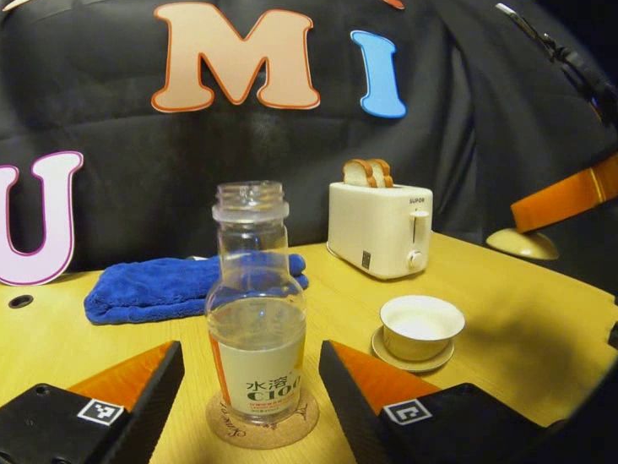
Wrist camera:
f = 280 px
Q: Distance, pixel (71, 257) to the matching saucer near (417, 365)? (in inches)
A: Roughly 21.1 in
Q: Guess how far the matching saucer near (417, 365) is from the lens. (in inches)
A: Roughly 8.5 in
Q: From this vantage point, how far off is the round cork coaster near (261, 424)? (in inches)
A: Roughly 5.5 in
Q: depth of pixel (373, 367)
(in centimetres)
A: Roughly 11.5 cm
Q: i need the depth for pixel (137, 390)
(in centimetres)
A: Roughly 7.4 cm
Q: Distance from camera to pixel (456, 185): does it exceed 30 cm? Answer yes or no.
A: Yes
